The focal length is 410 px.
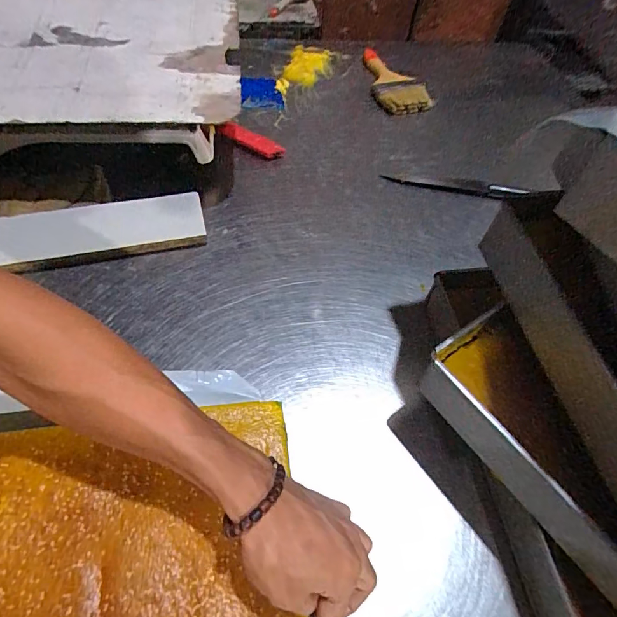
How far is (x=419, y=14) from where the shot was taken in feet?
5.126

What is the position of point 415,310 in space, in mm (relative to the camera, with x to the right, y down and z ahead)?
(134, 3, 516)

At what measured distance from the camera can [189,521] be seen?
1.120 feet

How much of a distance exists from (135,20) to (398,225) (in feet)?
1.663

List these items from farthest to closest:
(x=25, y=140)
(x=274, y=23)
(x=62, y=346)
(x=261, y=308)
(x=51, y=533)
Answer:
(x=274, y=23)
(x=25, y=140)
(x=261, y=308)
(x=51, y=533)
(x=62, y=346)

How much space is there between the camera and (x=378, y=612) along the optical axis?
353mm

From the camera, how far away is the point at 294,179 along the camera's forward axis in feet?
2.123

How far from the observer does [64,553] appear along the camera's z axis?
32.3cm

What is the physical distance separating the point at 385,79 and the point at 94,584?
0.874 metres

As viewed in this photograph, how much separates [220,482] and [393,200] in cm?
50.9

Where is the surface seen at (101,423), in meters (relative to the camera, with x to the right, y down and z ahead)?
(-0.132, 0.073, 0.261)

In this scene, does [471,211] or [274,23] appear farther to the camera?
[274,23]

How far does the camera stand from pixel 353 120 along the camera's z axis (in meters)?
0.734

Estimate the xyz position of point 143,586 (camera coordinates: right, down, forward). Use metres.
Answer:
(-0.127, 0.214, 0.316)

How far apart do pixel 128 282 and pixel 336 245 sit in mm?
279

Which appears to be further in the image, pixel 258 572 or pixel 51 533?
pixel 51 533

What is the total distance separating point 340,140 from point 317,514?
23.48 inches

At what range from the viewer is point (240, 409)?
0.400m

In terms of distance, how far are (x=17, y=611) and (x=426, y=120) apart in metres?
0.841

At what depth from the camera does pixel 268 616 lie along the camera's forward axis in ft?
1.026

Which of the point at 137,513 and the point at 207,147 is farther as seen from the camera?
the point at 207,147

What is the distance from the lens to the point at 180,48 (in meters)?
0.603

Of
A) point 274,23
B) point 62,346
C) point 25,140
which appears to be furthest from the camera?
point 274,23
